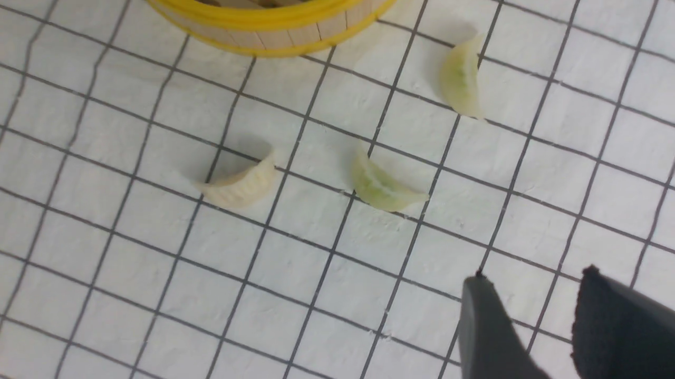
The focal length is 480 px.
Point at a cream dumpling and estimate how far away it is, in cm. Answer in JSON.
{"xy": [239, 186], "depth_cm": 30.1}
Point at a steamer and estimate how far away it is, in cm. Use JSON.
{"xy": [273, 36], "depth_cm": 28.6}
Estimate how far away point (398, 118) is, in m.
0.33
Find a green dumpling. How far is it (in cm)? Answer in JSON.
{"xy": [385, 185], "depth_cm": 29.9}
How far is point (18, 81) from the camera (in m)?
0.33
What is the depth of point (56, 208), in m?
0.33
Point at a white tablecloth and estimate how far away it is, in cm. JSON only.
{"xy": [131, 237], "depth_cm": 32.6}
